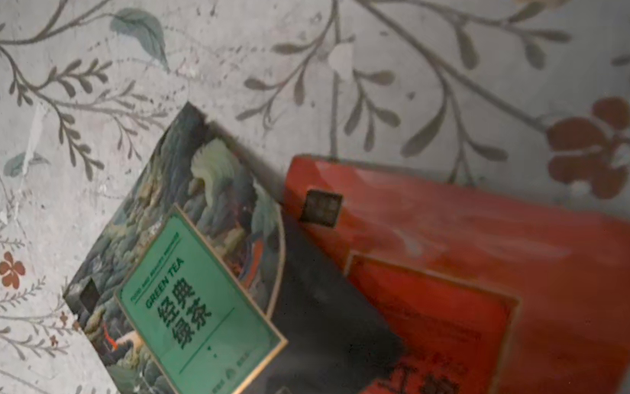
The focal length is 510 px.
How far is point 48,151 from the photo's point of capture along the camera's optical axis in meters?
0.17

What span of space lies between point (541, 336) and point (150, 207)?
0.11 metres

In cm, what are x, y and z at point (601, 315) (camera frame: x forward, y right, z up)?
(12.1, 5.6, -2.4)

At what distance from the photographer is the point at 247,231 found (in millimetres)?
142

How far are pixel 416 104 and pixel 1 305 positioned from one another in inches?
6.36

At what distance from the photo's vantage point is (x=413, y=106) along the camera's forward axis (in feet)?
0.45

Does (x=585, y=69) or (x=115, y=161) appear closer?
(x=585, y=69)

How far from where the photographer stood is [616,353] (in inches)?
4.76

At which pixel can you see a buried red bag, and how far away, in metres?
[464,345], 0.128 metres

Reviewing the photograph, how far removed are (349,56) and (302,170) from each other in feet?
0.09

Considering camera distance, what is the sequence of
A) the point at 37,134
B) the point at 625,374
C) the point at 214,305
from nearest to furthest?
1. the point at 625,374
2. the point at 214,305
3. the point at 37,134

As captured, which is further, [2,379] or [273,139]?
[2,379]

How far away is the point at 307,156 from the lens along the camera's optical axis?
144 mm

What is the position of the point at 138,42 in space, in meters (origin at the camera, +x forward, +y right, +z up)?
(0.161, -0.056, 0.045)

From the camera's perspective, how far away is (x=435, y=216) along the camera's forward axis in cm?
13.1

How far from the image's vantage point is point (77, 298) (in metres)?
0.17

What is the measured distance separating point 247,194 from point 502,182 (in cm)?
6.1

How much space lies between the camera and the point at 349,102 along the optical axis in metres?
0.14
